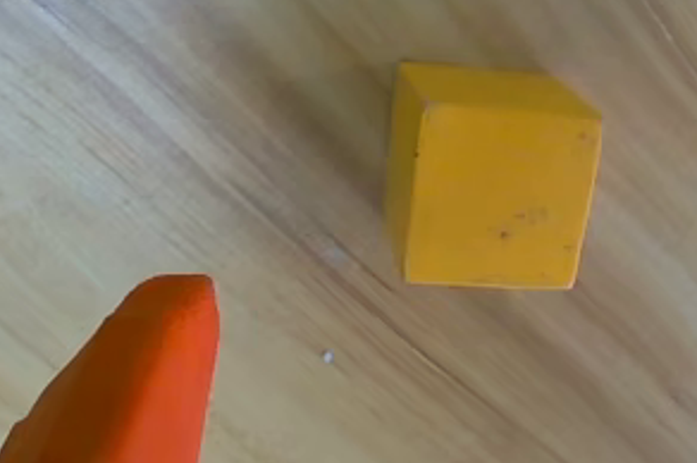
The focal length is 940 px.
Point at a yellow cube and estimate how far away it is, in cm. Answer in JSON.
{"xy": [495, 173], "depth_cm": 19.8}
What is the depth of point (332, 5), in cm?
21.6
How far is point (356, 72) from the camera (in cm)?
22.3
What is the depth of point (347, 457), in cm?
26.6
